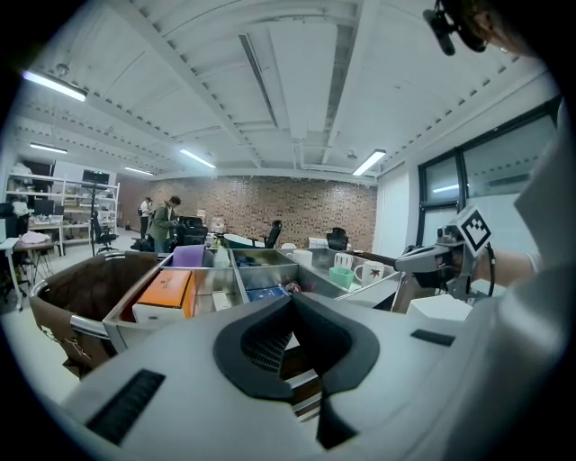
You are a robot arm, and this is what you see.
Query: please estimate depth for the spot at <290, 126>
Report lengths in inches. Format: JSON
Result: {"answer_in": 64.9}
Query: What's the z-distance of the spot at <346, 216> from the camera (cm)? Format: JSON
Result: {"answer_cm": 361.3}
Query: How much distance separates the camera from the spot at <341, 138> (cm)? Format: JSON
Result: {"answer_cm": 219.4}
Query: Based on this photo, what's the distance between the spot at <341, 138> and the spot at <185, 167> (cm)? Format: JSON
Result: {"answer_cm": 449.7}
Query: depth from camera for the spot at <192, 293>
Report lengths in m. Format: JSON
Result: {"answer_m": 0.249}
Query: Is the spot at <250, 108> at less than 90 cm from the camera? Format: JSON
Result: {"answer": false}
